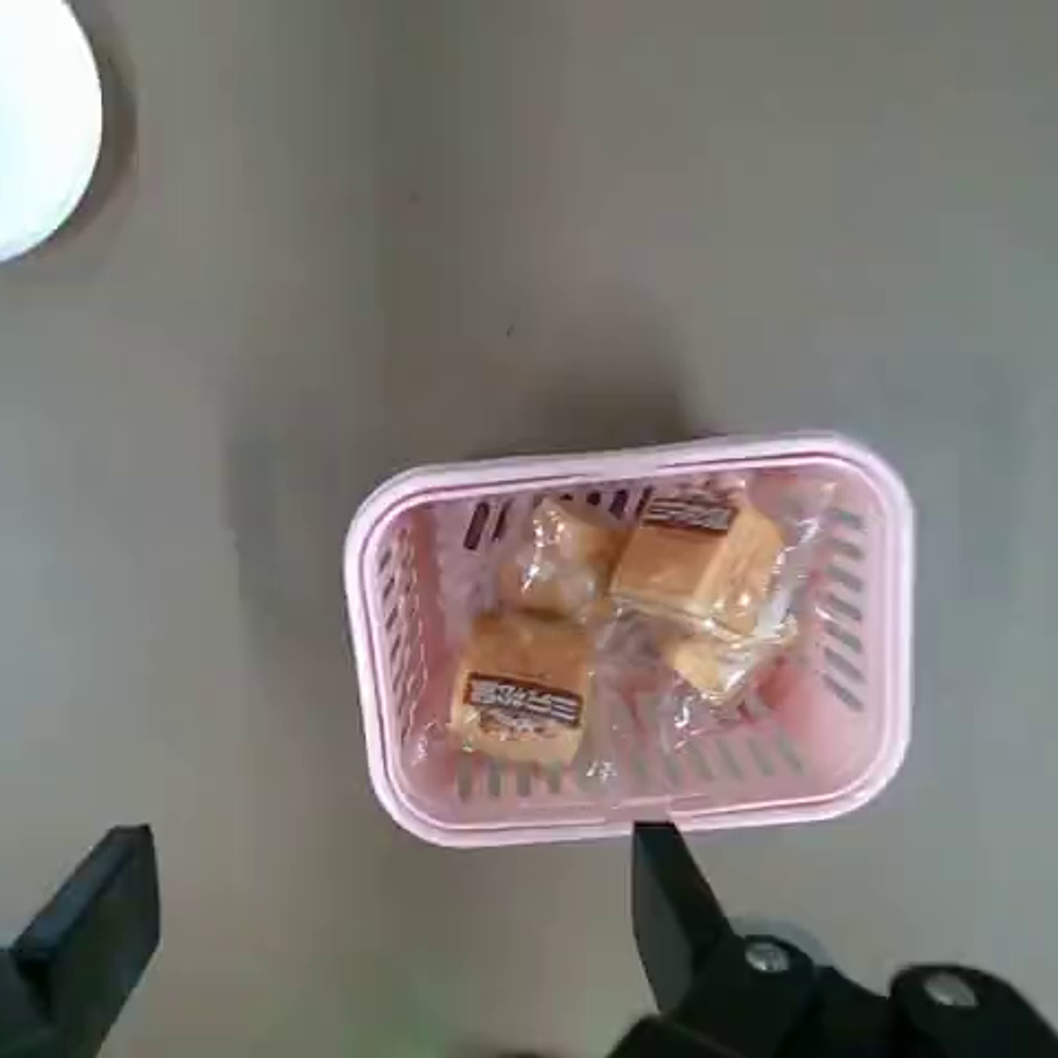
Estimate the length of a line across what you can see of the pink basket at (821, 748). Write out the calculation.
True size ≈ 27.8 cm
Edges: (359, 663), (908, 618)
Apparent size = √((908 − 359)² + (663 − 618)²) = 551 px
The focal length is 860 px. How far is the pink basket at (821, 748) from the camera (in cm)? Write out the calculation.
Distance = focal length × true size ÷ apparent size = 860 × 27.8 ÷ 551 = 43.4 cm
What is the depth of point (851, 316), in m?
0.53
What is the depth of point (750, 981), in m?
0.09
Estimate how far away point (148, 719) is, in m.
0.60
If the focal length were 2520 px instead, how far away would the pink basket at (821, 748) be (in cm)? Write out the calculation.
Distance = focal length × true size ÷ apparent size = 2520 × 27.8 ÷ 551 = 127.1 cm
